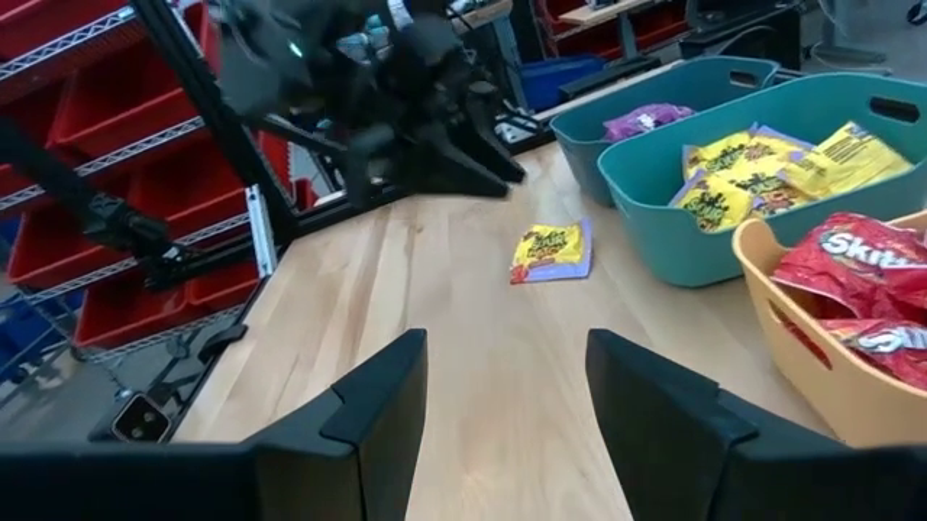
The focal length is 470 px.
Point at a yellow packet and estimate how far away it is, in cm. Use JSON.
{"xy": [555, 246], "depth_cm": 45.3}
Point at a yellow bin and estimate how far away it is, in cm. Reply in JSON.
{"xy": [871, 405], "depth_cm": 17.1}
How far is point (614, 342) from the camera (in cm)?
9.7
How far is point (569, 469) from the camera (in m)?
0.259
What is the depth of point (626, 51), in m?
2.949
